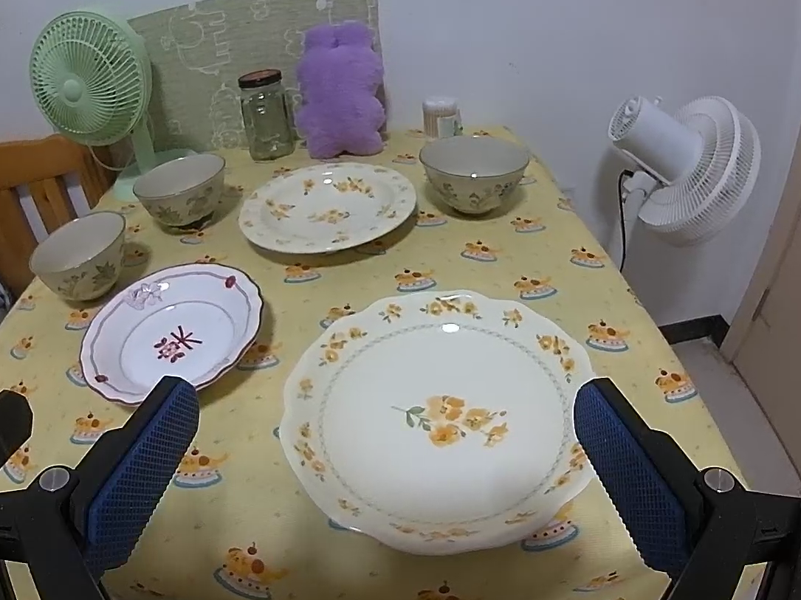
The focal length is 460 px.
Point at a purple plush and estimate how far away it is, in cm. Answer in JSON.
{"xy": [341, 71], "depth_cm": 65.4}
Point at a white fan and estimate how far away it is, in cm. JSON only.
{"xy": [698, 157], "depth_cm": 62.1}
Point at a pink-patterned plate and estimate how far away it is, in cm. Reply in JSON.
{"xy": [189, 320], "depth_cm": 39.8}
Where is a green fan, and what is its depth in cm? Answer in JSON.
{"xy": [91, 64], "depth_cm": 48.0}
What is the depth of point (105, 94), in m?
0.512
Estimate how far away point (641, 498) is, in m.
0.071
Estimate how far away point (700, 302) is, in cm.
112.6
